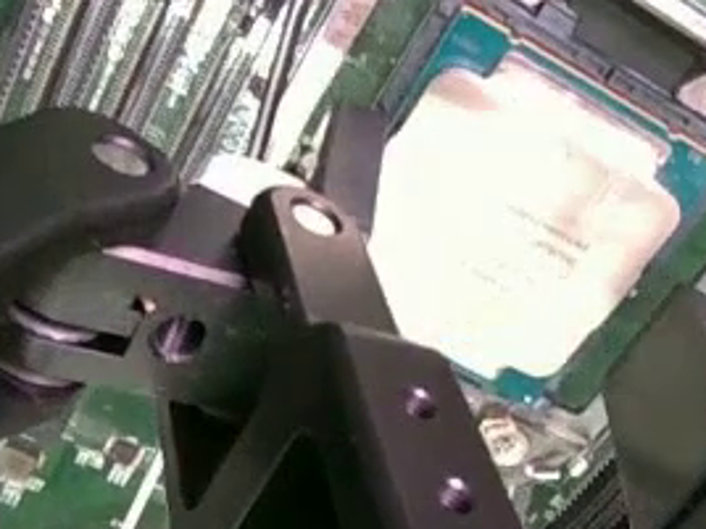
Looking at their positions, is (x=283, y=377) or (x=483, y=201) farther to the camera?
(x=483, y=201)

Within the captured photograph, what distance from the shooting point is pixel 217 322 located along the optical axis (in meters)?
0.104

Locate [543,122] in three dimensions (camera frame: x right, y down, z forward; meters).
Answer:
(0.027, -0.020, 0.147)

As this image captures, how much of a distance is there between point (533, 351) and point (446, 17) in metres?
0.055

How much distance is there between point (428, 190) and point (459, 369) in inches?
1.36

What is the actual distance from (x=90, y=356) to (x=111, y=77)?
0.209 ft

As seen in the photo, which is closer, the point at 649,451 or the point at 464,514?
the point at 464,514

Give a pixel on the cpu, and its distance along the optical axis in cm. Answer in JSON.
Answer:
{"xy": [520, 219], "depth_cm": 15.5}

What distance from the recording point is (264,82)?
0.510ft

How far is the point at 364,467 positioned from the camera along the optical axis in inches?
2.97

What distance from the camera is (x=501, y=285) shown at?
161 mm

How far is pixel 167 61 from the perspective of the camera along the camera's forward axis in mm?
155

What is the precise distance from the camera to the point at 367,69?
153mm

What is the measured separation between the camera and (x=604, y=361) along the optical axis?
0.173 m

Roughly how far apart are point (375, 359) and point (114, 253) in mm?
30

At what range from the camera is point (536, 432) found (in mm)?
179

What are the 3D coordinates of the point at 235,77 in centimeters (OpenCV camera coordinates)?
(-1.7, -2.7, 15.6)
